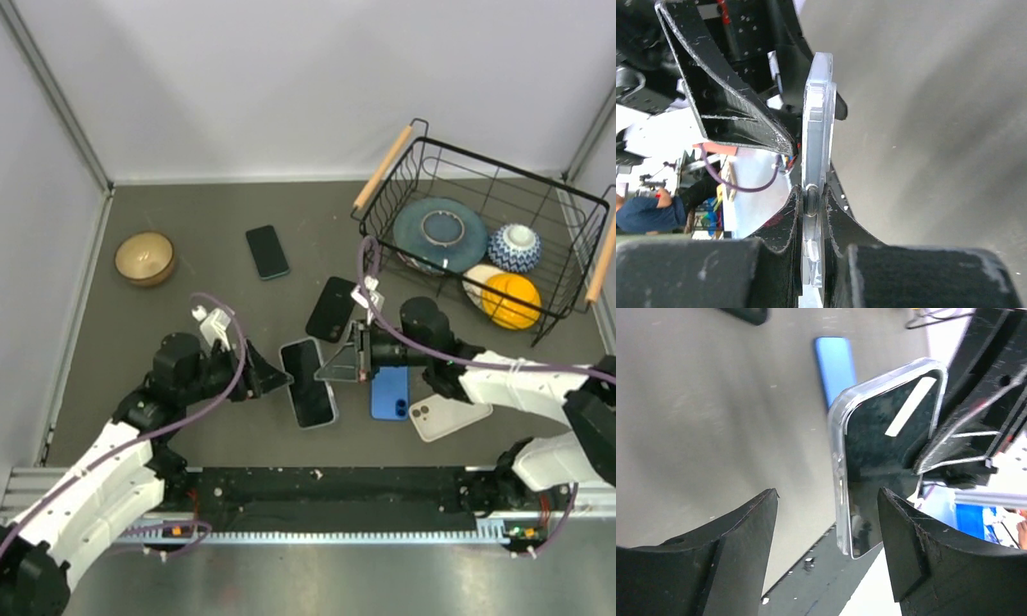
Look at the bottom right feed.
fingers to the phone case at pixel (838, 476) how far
0.8in
